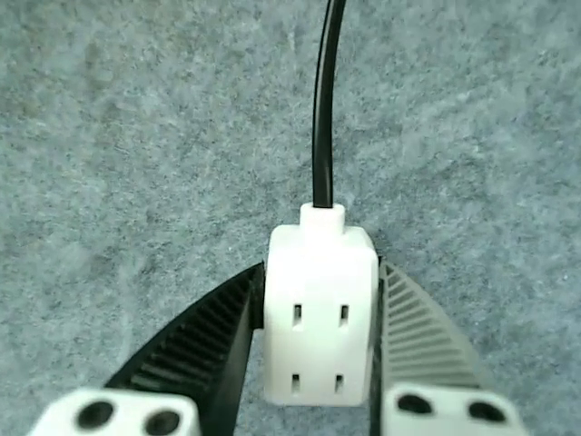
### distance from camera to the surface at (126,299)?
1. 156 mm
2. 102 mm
1.

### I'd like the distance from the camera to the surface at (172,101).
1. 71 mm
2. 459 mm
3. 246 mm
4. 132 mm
4.

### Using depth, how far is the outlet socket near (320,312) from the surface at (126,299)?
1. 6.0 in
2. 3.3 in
2.

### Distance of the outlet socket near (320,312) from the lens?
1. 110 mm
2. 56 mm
1.

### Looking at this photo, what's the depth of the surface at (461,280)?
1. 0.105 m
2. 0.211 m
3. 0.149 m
3.

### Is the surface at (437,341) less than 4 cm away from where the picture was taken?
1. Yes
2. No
2.

